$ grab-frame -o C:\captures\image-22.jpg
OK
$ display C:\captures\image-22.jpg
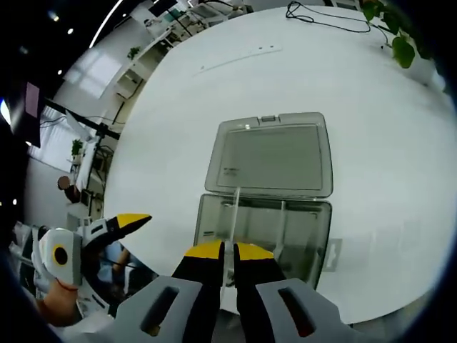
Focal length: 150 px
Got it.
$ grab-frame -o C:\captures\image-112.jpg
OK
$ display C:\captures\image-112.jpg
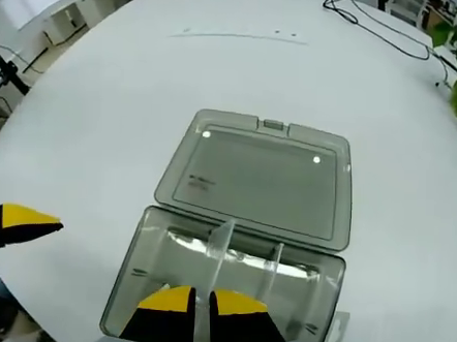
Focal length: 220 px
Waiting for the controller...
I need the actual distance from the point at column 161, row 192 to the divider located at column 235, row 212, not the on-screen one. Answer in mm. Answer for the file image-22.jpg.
185 mm

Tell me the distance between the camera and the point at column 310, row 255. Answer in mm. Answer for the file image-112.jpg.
150 mm

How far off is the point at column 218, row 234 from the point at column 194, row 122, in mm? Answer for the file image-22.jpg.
243 mm

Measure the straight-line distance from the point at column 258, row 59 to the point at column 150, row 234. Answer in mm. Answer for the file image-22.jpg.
495 mm

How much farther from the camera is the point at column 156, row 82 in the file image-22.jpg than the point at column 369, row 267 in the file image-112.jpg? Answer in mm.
404 mm

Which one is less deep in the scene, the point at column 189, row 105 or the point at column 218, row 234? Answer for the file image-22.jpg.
the point at column 218, row 234

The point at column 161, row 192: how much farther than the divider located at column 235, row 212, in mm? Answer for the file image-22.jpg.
97 mm

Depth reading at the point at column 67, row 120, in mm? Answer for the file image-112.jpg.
307 mm

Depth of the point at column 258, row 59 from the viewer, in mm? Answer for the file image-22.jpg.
293 mm

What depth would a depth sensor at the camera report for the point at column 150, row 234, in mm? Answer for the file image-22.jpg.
294 mm

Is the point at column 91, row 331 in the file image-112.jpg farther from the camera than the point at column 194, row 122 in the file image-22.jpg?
nope

